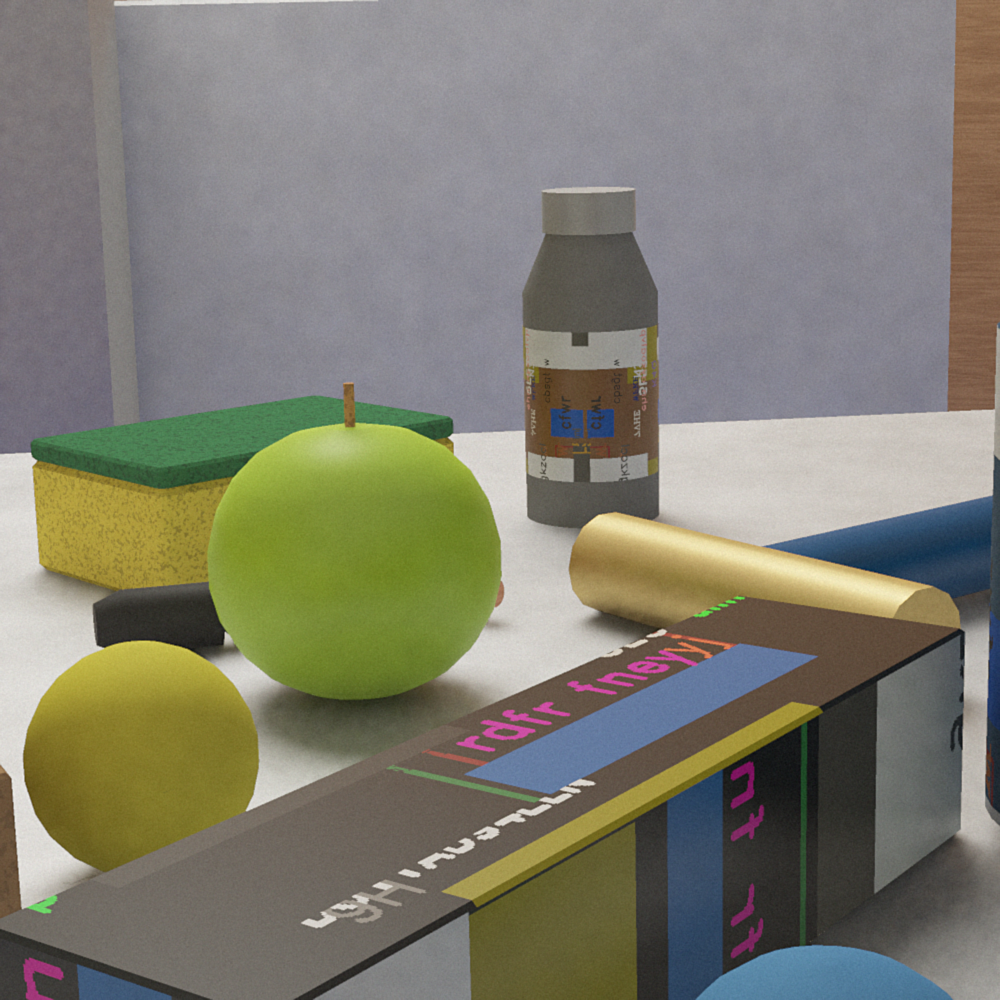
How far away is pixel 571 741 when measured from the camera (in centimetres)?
32.3

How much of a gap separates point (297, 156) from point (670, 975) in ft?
5.174

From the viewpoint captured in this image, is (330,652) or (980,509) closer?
(330,652)

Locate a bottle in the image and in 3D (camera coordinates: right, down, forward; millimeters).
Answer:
(590, 363), at (28, -43, 642)

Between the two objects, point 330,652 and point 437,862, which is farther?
point 330,652

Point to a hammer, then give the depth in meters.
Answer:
(795, 571), 0.489 meters

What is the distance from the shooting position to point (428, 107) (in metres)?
1.828

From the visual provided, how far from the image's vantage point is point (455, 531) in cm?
46.0

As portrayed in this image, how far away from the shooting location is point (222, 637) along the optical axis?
52.4 centimetres

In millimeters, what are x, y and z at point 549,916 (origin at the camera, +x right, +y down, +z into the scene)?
(7, 56, 276)

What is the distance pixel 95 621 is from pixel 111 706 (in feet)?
0.531

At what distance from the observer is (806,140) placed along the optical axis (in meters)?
1.876

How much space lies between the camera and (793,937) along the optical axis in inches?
13.24

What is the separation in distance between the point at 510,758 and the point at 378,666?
14.6 cm

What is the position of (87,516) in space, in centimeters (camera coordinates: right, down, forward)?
(-11.8, 0.5, 59.0)

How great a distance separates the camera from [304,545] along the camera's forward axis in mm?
450

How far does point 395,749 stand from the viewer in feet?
1.053

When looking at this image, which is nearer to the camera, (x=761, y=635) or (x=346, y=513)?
(x=761, y=635)
